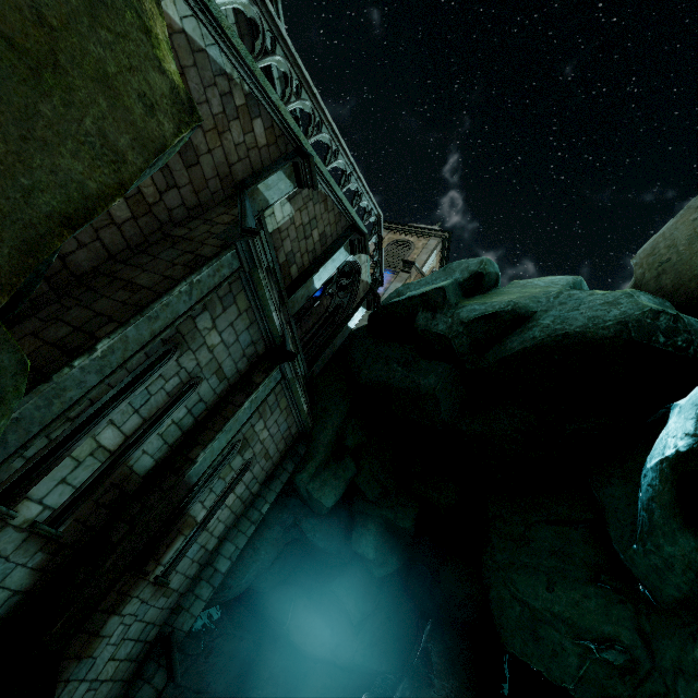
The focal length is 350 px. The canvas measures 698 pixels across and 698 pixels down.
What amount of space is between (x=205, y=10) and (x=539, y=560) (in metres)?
13.4

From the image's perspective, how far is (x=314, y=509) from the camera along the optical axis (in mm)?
11125

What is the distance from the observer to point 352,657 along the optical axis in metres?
13.2

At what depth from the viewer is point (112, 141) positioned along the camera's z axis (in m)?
1.54

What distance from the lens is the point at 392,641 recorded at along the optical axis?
13984 mm

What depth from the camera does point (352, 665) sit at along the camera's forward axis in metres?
13.3

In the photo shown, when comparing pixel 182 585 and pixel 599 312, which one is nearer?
pixel 599 312

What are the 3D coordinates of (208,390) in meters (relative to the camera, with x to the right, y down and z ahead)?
(-2.87, 0.86, 7.15)

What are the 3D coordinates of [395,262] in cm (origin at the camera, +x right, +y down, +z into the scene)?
(326, -611, 2458)

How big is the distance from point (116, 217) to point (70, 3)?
16.6ft

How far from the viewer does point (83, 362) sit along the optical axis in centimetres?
432

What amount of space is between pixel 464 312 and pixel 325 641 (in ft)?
44.9

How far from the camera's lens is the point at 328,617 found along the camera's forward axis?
13.9m

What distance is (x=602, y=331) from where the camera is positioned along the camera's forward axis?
23.9ft

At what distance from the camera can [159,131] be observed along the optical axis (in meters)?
1.85

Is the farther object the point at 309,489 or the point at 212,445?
the point at 309,489

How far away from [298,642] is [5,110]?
17242mm

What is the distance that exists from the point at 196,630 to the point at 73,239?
1228 cm

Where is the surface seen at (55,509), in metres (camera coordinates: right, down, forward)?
(-4.29, 2.35, 5.09)

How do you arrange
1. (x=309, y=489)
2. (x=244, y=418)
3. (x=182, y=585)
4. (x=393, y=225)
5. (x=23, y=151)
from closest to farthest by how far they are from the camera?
(x=23, y=151) < (x=244, y=418) < (x=182, y=585) < (x=309, y=489) < (x=393, y=225)

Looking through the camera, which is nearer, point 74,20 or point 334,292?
point 74,20

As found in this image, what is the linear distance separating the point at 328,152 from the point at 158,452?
28.7 ft

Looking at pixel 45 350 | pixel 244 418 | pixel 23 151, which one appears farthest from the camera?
pixel 244 418
